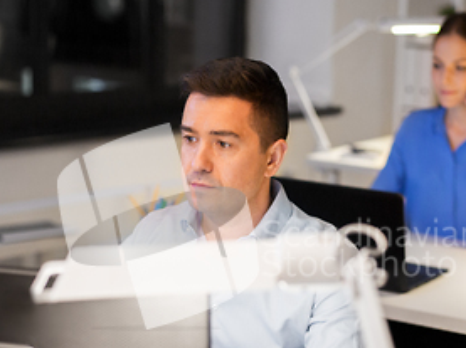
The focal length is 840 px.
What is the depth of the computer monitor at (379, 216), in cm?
191.6
